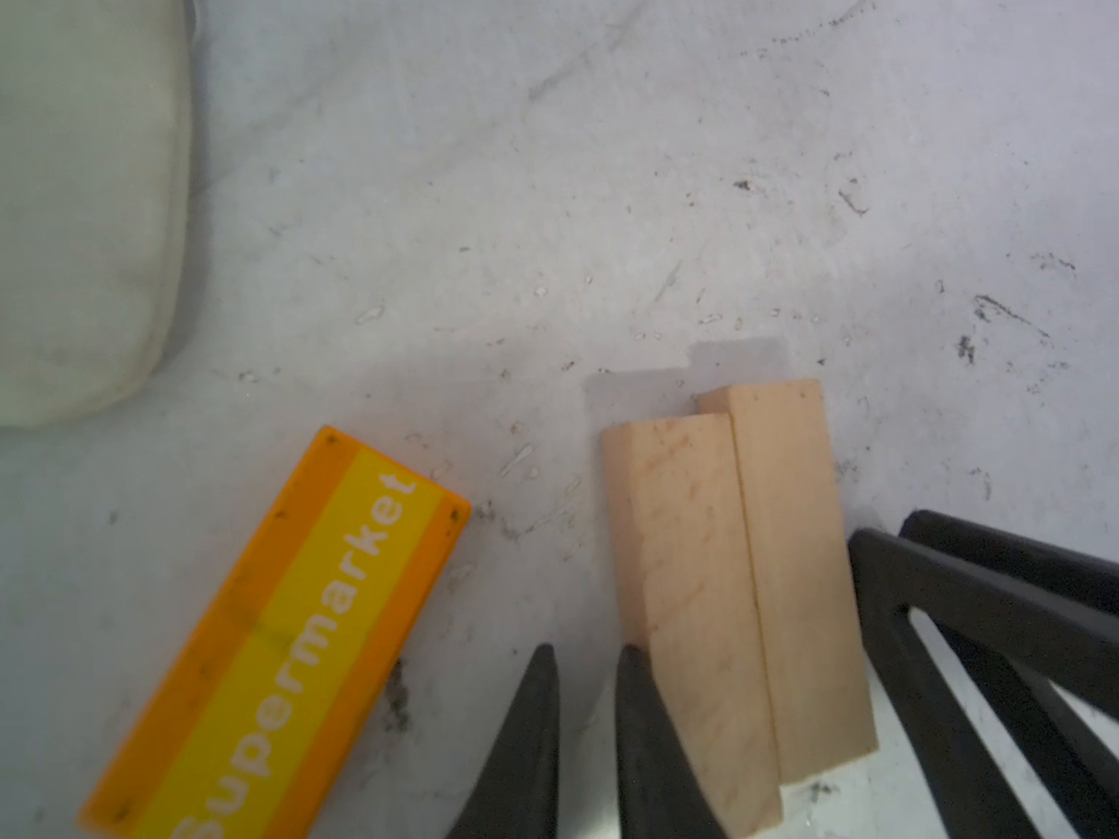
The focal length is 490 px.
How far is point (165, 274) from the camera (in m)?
0.083
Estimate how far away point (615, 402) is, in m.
0.112
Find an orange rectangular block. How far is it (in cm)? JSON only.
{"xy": [239, 743], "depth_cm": 7.1}
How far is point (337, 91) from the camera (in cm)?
10.3
